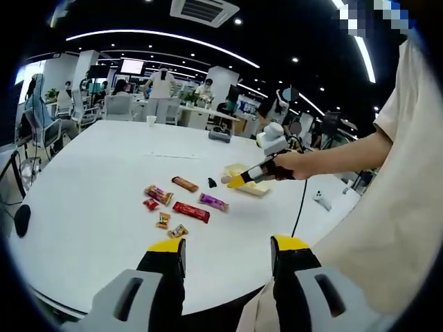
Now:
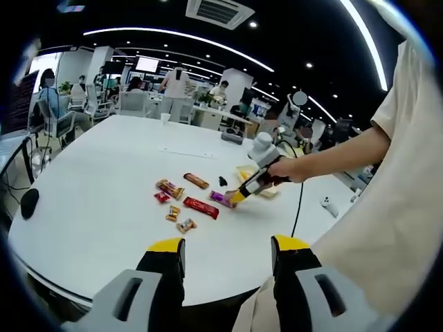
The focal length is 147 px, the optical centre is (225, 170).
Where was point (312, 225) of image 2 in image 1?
[306, 220]
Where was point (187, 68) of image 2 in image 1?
[172, 68]
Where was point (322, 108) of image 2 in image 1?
[309, 102]
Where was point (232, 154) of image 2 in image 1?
[221, 153]
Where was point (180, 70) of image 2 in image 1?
[165, 70]
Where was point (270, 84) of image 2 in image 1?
[256, 80]
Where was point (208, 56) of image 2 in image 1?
[192, 55]
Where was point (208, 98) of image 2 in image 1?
[194, 97]
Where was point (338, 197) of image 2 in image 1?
[331, 190]
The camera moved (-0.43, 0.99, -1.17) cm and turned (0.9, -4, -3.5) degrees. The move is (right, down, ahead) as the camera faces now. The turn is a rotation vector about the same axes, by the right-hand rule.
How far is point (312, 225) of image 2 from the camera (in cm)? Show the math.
Match in image 1: (306, 220)
Lens distortion: too large to triangulate
Depth by eye ≈ 46.2 cm
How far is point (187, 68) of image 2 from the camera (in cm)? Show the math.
Match in image 1: (172, 68)
Lens distortion: too large to triangulate
Depth by eye ≈ 515.3 cm
